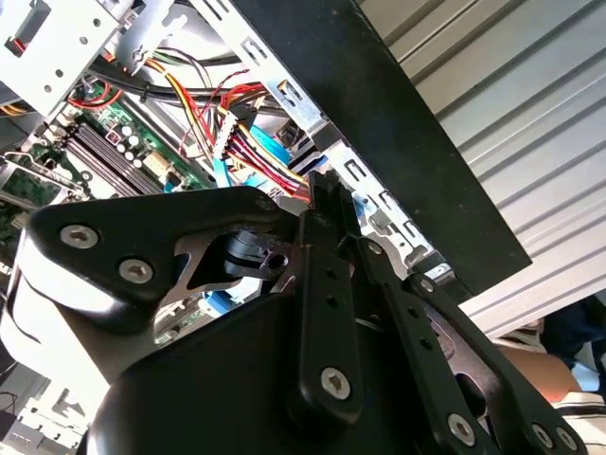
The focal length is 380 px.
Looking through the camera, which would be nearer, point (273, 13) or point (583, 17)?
point (273, 13)

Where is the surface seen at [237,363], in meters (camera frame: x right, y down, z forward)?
(-0.012, 0.025, 0.067)

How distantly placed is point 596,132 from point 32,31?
0.424 meters

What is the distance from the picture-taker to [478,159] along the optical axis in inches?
13.98

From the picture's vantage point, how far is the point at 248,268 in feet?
0.366

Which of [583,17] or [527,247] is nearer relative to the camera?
[583,17]

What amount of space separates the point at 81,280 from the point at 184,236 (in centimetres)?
2.6

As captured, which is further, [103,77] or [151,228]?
[103,77]

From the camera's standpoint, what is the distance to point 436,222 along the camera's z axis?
0.613 feet

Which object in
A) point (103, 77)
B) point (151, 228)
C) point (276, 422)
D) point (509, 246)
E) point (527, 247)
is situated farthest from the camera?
point (527, 247)

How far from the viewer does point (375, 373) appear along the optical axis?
0.080 meters

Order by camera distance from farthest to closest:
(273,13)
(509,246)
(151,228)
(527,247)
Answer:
(527,247), (509,246), (273,13), (151,228)

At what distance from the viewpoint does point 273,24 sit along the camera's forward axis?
0.142 meters

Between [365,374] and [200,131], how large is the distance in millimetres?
219

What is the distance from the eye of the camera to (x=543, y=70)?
31.2 centimetres

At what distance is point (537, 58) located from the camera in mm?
307

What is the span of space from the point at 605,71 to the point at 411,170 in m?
0.268

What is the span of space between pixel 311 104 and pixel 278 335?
0.114 metres

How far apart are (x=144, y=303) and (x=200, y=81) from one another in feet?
0.911

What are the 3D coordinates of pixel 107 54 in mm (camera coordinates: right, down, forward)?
(-136, -120, 259)

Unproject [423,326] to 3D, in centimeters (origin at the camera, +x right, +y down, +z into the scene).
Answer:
(3.0, 2.5, 9.1)

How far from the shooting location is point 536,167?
1.173ft

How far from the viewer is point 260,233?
0.112 m
